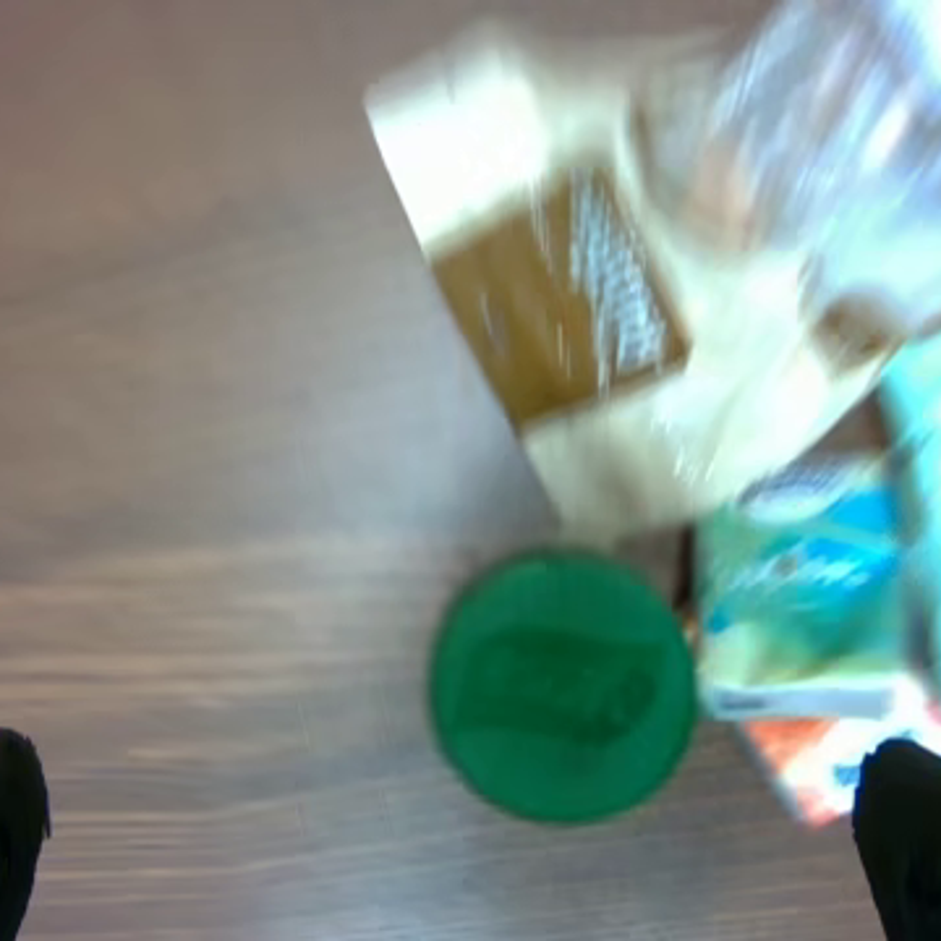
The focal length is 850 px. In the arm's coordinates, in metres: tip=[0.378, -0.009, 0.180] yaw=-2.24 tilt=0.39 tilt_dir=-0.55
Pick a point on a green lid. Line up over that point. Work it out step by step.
Green lid: at (563, 670)
Going straight down, the gripper lands at: (479, 590)
Offset right in the picture ≈ 0.021 m
Offset up in the picture ≈ -0.018 m
Picture right, in the arm's axes = (cos(yaw), sin(yaw)) = (cos(-2.24), sin(-2.24)) = (-0.620, -0.784)
Picture up, in the arm's axes = (-sin(yaw), cos(yaw)) = (0.784, -0.620)
Move = offset right × picture right + offset up × picture up = 0.021 × (-0.620, -0.784) + (-0.018) × (0.784, -0.620) = (-0.027, -0.005) m
Goal = tip + move = (0.378, -0.009) + (-0.027, -0.005) = (0.351, -0.014) m
Length of the move = √((-0.027)² + (-0.005)²) = 0.027 m
Lined up to begin with (within 0.02 m)? 0.027 ≥ 0.02, so no
